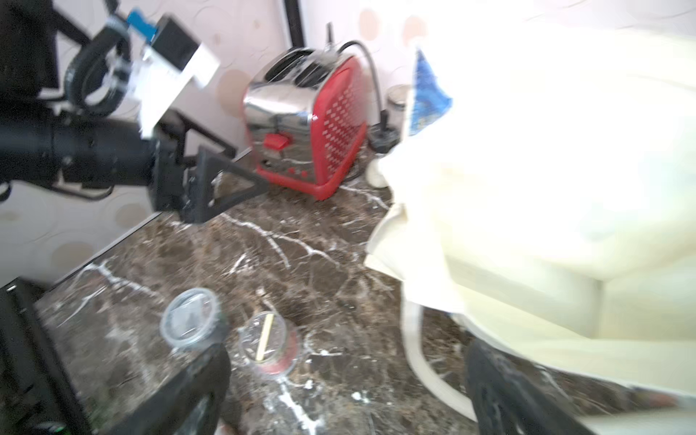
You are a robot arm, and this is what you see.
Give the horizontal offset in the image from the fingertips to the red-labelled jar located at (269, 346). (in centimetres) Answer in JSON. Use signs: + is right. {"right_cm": -9.2}
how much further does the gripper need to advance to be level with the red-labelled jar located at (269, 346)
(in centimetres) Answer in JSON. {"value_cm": 13.1}
